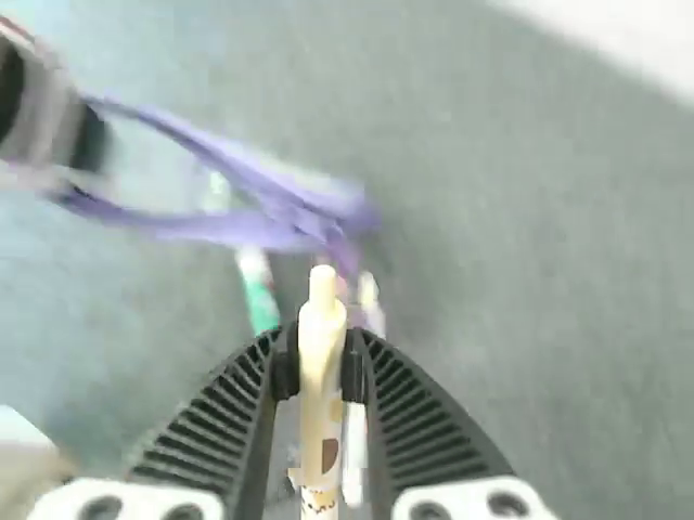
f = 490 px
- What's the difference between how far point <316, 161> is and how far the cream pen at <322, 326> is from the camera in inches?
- Approximately 10.7 inches
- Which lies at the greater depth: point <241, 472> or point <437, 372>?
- Point <437, 372>
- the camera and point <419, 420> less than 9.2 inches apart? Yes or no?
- Yes
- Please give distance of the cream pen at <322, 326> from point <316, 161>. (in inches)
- Approximately 11.3 inches
